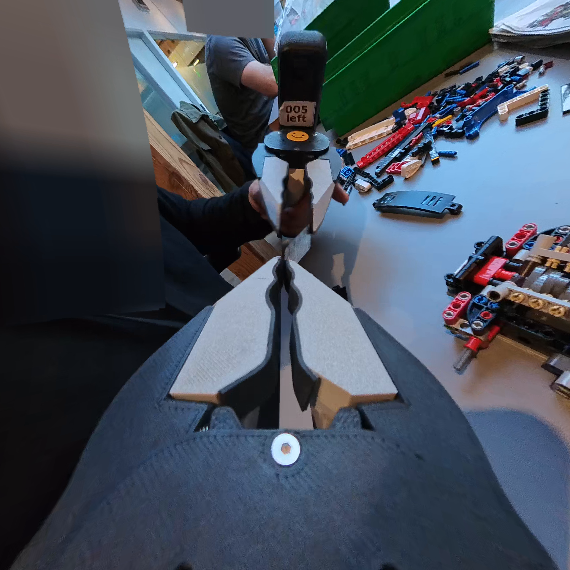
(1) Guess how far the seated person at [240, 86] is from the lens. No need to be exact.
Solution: 1.12 metres.
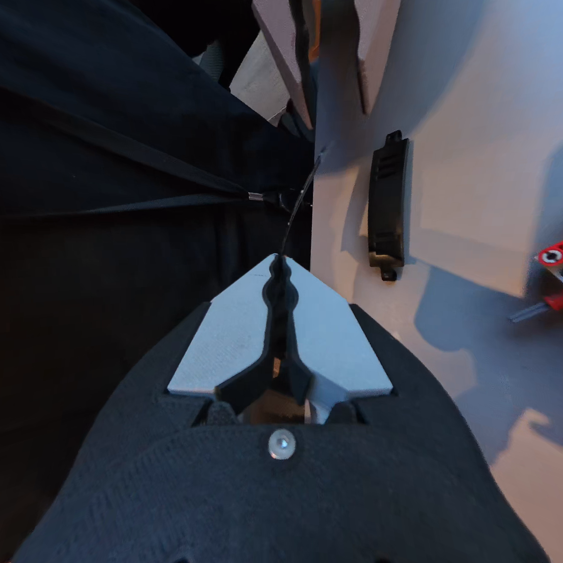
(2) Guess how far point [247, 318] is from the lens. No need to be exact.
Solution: 0.09 metres.
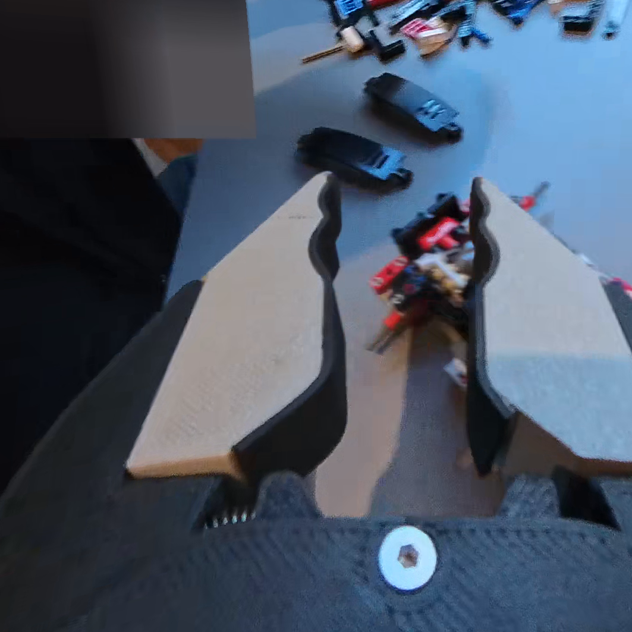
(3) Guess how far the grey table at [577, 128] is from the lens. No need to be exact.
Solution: 0.26 metres.
